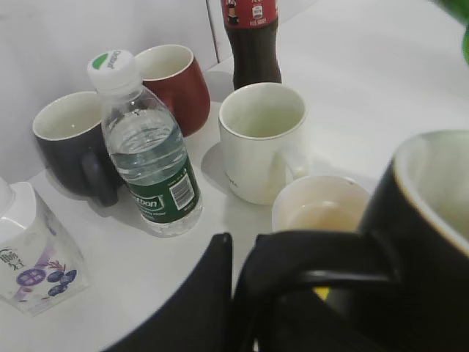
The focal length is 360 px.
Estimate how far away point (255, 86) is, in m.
0.357
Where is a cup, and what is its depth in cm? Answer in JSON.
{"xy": [425, 242], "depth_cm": 7.4}
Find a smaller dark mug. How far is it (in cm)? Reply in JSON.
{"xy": [69, 139], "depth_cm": 33.3}
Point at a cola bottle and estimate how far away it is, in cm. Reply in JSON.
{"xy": [251, 40], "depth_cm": 39.5}
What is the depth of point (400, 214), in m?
0.081
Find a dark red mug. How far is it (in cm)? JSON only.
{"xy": [172, 81], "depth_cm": 39.8}
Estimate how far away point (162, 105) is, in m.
0.276
